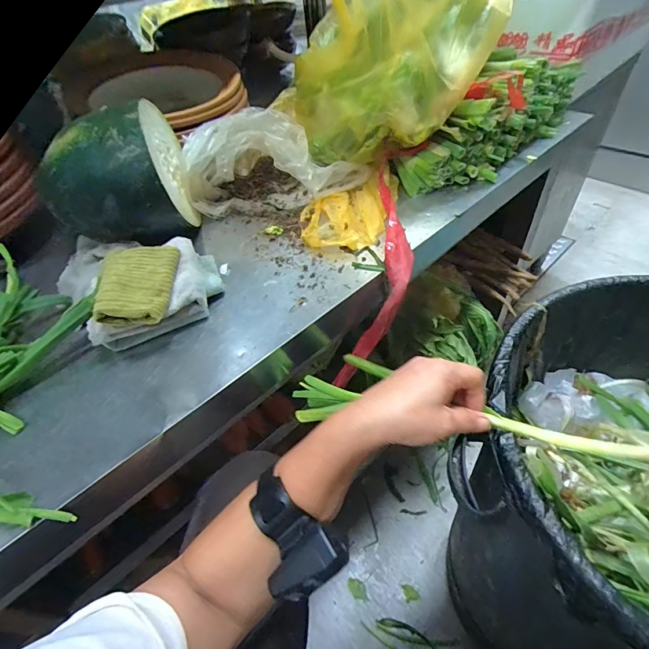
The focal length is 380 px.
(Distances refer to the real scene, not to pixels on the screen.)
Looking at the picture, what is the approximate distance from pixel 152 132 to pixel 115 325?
29.7 cm

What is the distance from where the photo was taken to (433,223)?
570 millimetres

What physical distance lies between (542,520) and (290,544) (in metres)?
0.226

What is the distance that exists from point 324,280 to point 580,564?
384 mm

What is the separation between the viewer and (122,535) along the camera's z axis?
1.901 feet

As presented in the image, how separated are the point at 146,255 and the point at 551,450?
2.040 ft

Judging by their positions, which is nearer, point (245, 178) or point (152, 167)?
point (152, 167)

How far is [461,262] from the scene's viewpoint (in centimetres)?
88.1

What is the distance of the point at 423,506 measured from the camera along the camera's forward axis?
105.3 centimetres

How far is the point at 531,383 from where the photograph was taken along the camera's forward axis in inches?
24.75

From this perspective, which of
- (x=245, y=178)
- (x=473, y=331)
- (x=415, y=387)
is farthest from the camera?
(x=473, y=331)

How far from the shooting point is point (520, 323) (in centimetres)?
50.7

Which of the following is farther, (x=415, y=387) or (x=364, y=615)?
(x=364, y=615)

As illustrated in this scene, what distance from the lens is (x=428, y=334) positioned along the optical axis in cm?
73.2

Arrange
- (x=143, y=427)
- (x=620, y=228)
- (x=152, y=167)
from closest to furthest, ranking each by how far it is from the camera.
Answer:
1. (x=143, y=427)
2. (x=152, y=167)
3. (x=620, y=228)

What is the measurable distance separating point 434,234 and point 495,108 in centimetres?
23.7

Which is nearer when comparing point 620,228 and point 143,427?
point 143,427

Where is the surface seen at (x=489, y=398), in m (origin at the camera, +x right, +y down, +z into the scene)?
(0.184, 0.082, 0.428)

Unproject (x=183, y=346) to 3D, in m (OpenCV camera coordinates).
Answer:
(-0.168, 0.026, 0.458)

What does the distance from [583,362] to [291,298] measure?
503mm

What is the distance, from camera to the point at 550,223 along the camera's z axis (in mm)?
1379

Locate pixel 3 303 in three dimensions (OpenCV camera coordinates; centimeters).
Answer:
(-39.8, -2.6, 47.7)

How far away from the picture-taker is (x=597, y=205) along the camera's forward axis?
1884 mm
